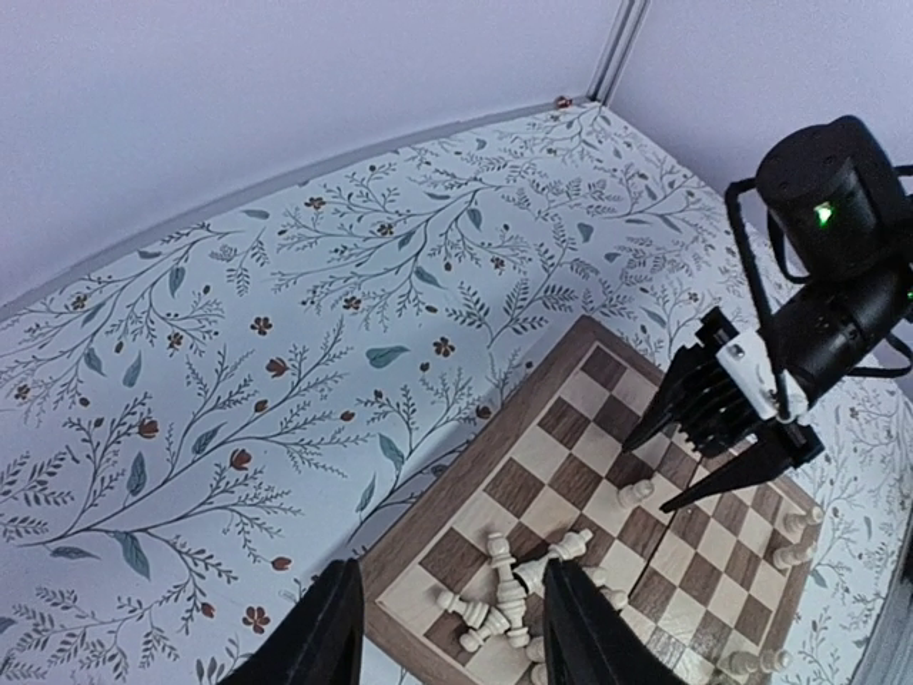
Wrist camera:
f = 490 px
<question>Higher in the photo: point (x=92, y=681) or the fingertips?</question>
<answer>the fingertips</answer>
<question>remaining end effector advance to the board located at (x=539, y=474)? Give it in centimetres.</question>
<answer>~17.3 cm</answer>
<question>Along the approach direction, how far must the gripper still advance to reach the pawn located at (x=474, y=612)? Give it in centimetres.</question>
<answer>~8.5 cm</answer>
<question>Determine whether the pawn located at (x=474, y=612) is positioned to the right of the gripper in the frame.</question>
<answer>yes</answer>
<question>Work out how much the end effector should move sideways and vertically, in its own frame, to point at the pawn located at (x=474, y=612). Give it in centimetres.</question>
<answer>1.1 cm right, then 14.8 cm down</answer>
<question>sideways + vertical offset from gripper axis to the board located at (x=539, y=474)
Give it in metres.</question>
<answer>0.055 m right, then 0.124 m down</answer>
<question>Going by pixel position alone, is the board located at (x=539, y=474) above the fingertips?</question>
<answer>yes</answer>
